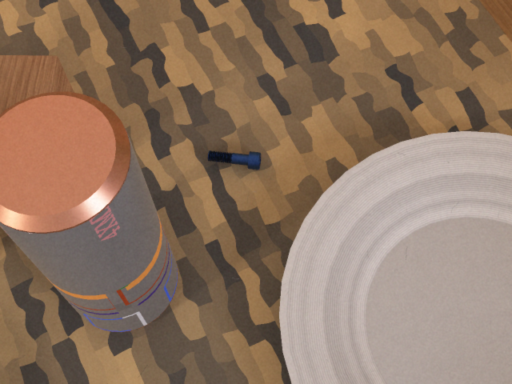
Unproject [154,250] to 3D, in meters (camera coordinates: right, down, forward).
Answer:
(-0.041, 0.024, 0.296)

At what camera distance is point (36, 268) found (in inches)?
14.36

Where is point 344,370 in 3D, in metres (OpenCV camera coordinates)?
(0.040, 0.081, 0.328)

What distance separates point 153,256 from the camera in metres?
0.298

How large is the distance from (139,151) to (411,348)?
17.3 centimetres

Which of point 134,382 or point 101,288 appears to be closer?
point 101,288

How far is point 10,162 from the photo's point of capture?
0.238 metres

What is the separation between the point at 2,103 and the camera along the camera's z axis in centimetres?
34.5

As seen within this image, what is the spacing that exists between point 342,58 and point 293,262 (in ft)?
0.438

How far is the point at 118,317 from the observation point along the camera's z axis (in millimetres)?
323

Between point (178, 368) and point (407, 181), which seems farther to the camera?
point (407, 181)

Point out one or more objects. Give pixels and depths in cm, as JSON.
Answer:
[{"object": "bolt", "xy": [237, 158], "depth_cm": 38.0}]

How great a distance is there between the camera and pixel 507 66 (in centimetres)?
40.8

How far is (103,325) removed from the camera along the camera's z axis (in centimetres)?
33.6

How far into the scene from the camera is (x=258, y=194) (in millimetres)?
379

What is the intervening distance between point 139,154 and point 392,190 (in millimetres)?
135

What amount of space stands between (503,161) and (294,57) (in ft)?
0.423

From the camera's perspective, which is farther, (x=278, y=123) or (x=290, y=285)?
(x=278, y=123)
